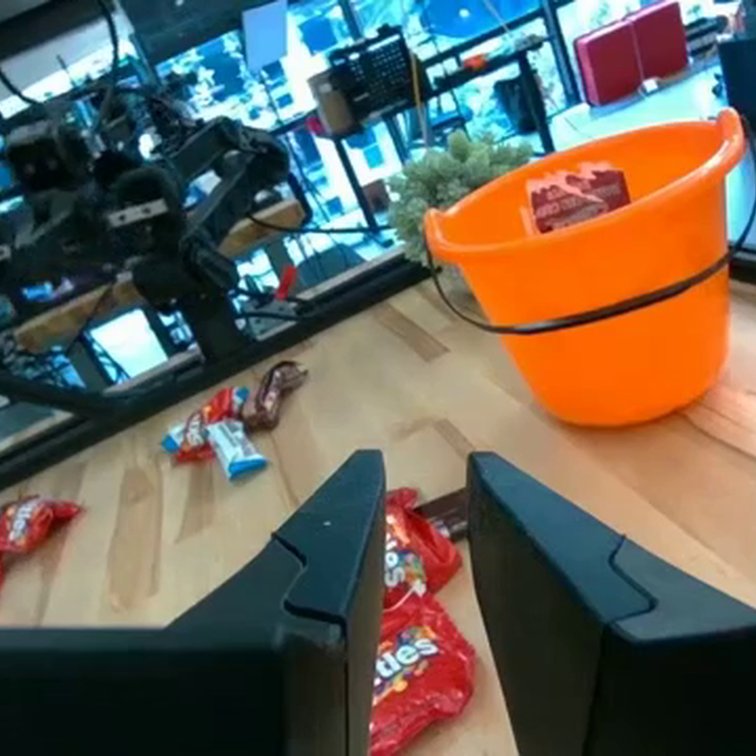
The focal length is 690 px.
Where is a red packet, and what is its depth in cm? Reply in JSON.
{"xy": [572, 194], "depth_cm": 44.5}
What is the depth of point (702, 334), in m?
0.353
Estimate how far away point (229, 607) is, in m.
0.061
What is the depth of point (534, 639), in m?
0.075
